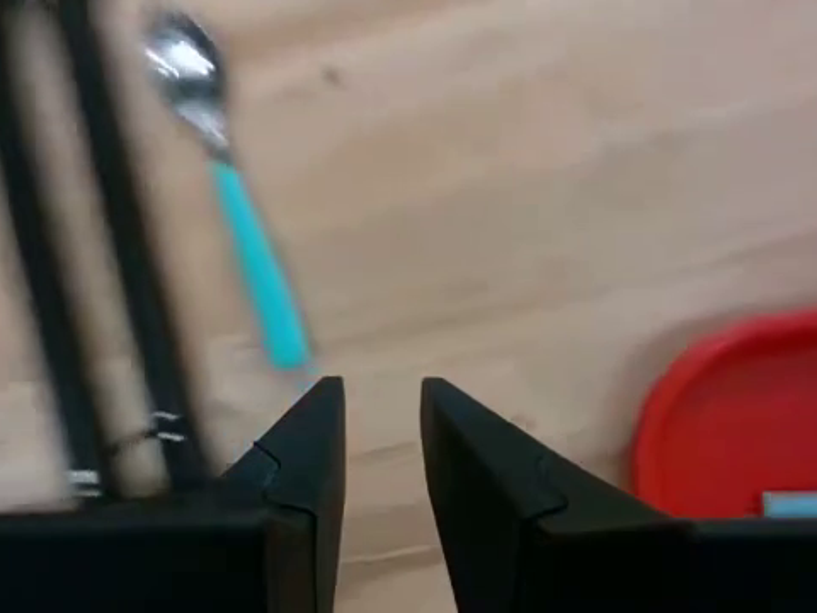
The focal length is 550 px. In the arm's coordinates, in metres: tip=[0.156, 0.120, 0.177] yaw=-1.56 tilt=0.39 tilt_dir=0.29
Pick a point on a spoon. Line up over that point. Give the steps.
Spoon: pixel (237, 213)
Going straight down, the gripper lands at: (399, 356)
Gap right in the picture ≈ -0.087 m
Gap up in the picture ≈ 0.077 m
Picture right, in the arm's axes = (cos(yaw), sin(yaw)) = (cos(-1.56), sin(-1.56)) = (0.011, -1.000)
Picture up, in the arm's axes = (-sin(yaw), cos(yaw)) = (1.000, 0.011)
Move = gap right × picture right + gap up × picture up = -0.087 × (0.011, -1.000) + 0.077 × (1.000, 0.011) = (0.076, 0.088) m
New position = tip + move = (0.156, 0.120) + (0.076, 0.088) = (0.232, 0.208) m
Length of the move = √(0.076² + 0.088²) = 0.116 m
Lined up before moving (within 0.02 m)? 0.116 ≥ 0.02, so no
